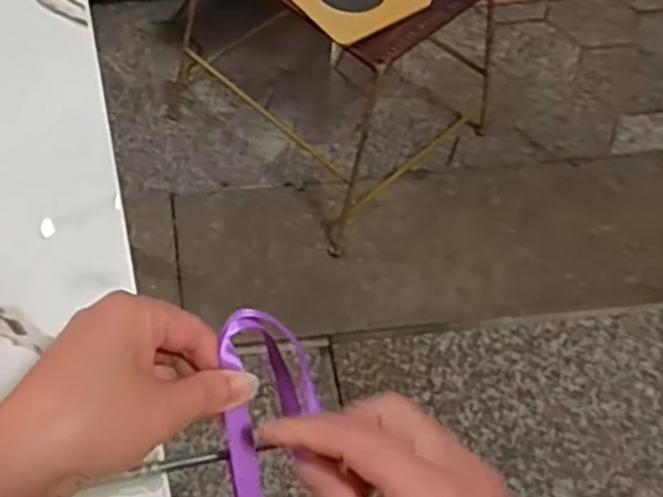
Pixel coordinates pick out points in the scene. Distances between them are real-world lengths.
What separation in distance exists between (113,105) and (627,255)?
972 mm

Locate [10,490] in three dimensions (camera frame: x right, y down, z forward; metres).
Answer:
(-0.108, 0.081, 0.241)

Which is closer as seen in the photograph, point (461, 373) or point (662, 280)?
point (461, 373)

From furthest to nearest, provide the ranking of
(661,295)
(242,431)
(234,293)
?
(661,295) > (234,293) > (242,431)

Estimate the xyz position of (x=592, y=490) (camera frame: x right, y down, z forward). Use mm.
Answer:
(366, 344, 1133)

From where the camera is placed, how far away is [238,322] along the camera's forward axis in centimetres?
33.5

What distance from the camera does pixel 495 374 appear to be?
1.218 metres

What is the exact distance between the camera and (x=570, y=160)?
4.904ft

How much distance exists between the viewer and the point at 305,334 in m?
1.204

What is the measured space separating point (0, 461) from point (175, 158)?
116.5 centimetres

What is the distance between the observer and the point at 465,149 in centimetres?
144.4

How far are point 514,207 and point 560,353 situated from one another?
0.943 ft

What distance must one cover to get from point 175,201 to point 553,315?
665mm

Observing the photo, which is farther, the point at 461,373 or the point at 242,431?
the point at 461,373

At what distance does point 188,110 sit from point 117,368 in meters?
1.213

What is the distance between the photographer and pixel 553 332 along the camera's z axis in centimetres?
127.1

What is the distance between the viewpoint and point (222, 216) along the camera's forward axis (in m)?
1.293

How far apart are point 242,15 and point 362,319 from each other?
0.736 meters

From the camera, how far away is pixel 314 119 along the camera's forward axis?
1.437 m

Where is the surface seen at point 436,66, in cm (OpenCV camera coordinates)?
(20.3, -36.2, 153.5)

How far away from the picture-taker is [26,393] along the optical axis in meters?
0.259

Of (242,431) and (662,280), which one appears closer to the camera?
(242,431)

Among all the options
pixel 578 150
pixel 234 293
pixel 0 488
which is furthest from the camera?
pixel 578 150
